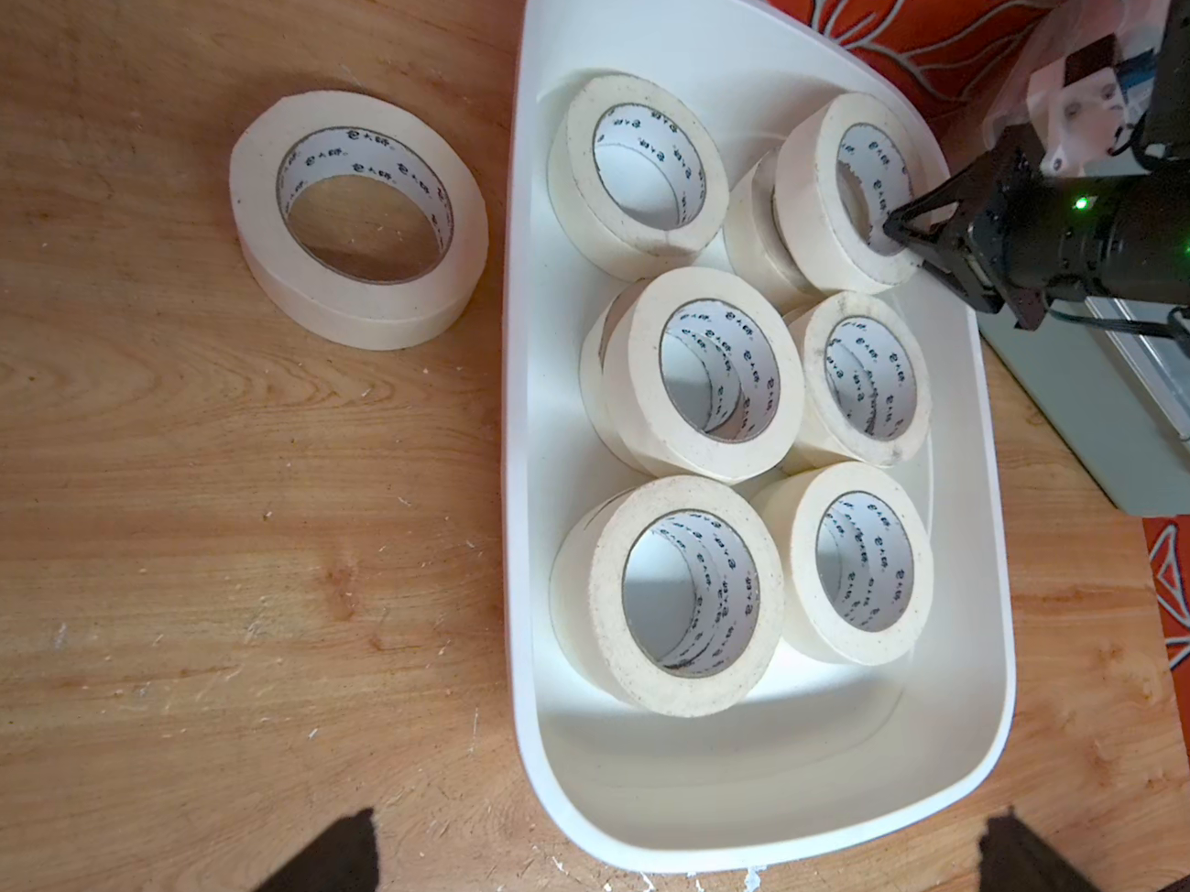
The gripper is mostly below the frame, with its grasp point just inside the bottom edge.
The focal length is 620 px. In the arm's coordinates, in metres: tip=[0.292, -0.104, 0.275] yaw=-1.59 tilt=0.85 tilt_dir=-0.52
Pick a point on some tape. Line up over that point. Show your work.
Tape: pixel (326, 134)
Spot straight below the gripper: (428, 719)
Offset right in the image ~ -0.077 m
Offset up in the image ~ 0.268 m
Image right, in the arm's axes = (cos(yaw), sin(yaw)) = (cos(-1.59), sin(-1.59)) = (-0.019, -1.000)
Image up, in the arm's axes = (-sin(yaw), cos(yaw)) = (1.000, -0.019)
Move = offset right * image right + offset up * image up = -0.077 * (-0.019, -1.000) + 0.268 * (1.000, -0.019) = (0.269, 0.072) m
Goal = tip + move = (0.292, -0.104) + (0.269, 0.072) = (0.561, -0.032) m
Distance to move = sqrt(0.269**2 + 0.072**2) = 0.278 m
Lined up before the move (within 0.02 m)? 0.278 >= 0.02, so no
